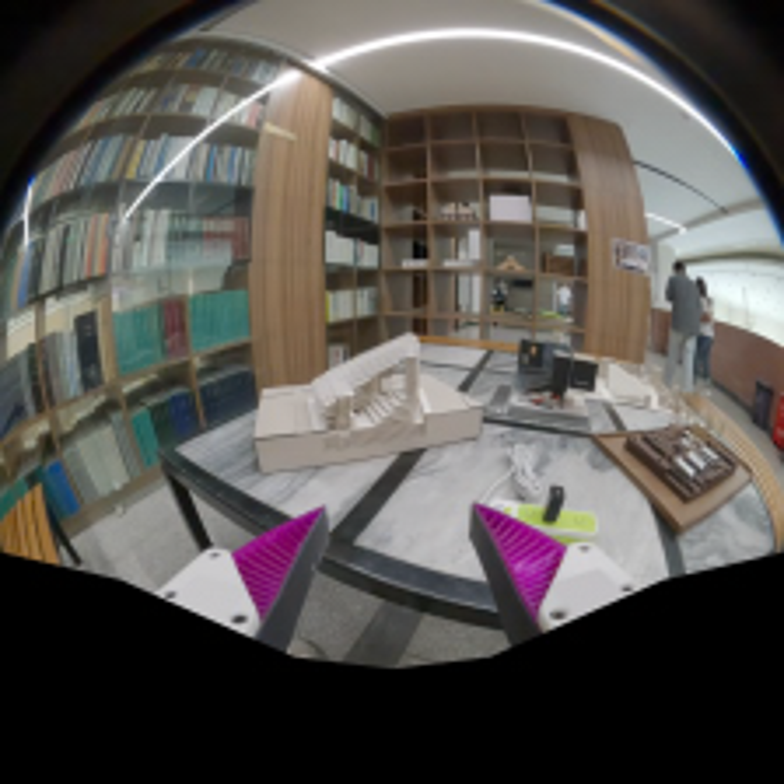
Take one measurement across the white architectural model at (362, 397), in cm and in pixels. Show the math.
Physical size ≈ 22.6 cm
Opposite edges: (355, 359), (374, 455)
Apparent size = √((374 − 355)² + (455 − 359)²) = 98 px
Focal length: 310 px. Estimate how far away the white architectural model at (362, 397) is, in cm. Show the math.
Depth = focal length × physical size ÷ apparent size = 310 × 22.6 ÷ 98 = 71.5 cm
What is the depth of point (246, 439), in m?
0.746
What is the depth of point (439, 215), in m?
3.100
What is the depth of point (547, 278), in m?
2.722
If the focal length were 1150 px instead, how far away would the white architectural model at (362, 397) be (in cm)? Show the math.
Depth = focal length × physical size ÷ apparent size = 1150 × 22.6 ÷ 98 = 265.2 cm
